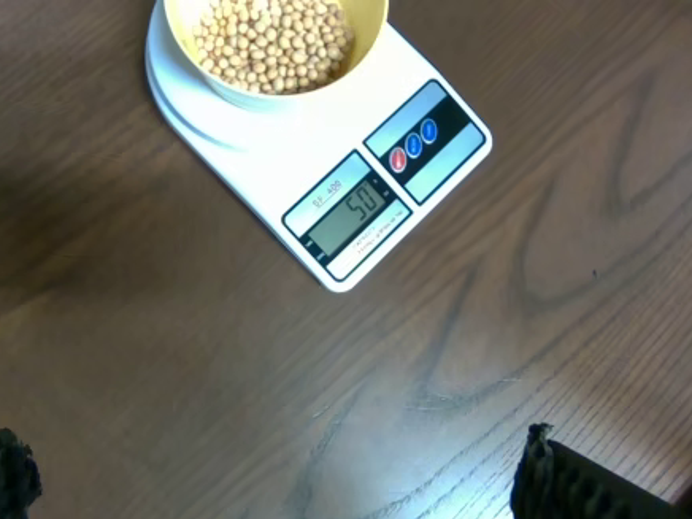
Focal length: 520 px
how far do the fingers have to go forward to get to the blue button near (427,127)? About 0.277 meters
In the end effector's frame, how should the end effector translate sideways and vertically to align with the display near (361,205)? Right: 0.052 meters; down: 0.026 meters
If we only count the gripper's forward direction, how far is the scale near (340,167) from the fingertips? About 0.256 meters
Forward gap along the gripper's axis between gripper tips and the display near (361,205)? About 0.246 meters
